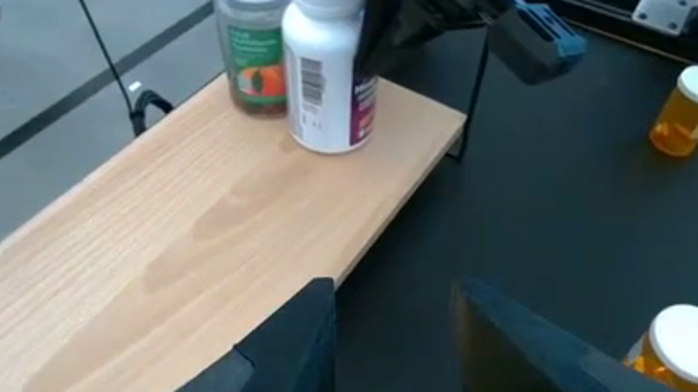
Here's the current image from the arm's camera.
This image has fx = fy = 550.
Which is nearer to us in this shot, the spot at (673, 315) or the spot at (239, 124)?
That would be the spot at (673, 315).

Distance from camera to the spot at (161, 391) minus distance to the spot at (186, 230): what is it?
Approximately -7.0cm.

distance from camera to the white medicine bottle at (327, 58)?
It's 35.4cm away.

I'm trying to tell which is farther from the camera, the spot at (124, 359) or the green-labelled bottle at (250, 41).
The farther one is the green-labelled bottle at (250, 41).

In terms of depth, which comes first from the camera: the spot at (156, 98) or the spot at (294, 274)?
The spot at (294, 274) is closest.

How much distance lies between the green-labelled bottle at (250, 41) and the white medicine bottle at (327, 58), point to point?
My estimate is 6.1cm.

